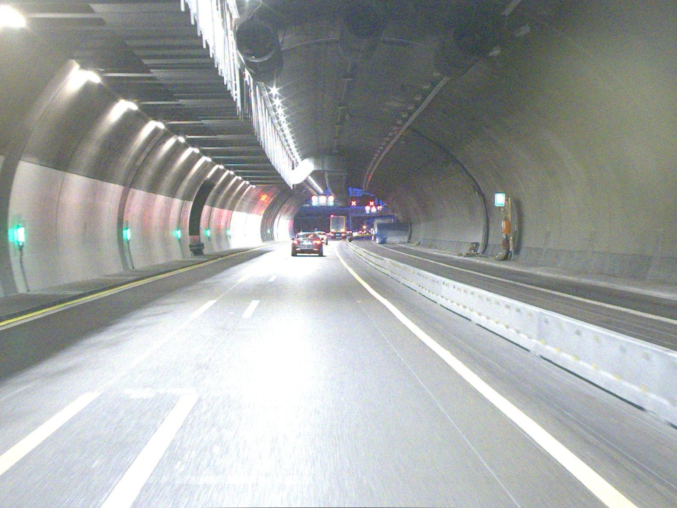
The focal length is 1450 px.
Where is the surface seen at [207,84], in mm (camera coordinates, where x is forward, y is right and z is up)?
(36318, -3297, 4224)

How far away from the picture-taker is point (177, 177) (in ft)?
201

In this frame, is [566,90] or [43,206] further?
[566,90]

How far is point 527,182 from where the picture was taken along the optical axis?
68.7m

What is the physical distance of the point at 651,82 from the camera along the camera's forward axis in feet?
122

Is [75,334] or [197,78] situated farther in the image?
[197,78]

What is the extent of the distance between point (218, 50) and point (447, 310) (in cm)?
688

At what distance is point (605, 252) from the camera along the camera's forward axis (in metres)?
51.4

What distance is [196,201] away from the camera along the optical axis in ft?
242

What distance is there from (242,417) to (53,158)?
23.4 meters

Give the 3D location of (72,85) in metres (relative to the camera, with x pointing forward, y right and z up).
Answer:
(31.79, -5.84, 3.68)

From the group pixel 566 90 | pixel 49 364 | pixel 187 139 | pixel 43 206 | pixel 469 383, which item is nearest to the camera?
pixel 469 383

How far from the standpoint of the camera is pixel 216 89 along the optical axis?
37.9 metres

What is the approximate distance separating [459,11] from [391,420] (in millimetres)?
31710

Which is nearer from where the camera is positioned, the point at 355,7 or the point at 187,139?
the point at 355,7

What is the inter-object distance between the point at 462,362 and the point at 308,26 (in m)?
29.9

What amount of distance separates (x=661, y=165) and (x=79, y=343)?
2633 cm

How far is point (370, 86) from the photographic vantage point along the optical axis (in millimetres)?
67102

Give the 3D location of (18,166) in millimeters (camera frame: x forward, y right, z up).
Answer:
(31027, -6867, 1865)

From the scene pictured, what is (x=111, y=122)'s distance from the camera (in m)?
39.1

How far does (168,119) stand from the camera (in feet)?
155

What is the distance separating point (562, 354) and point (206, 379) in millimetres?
4197

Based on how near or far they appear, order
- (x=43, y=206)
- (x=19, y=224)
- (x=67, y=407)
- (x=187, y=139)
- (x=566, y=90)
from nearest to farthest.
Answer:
(x=67, y=407) → (x=19, y=224) → (x=43, y=206) → (x=566, y=90) → (x=187, y=139)
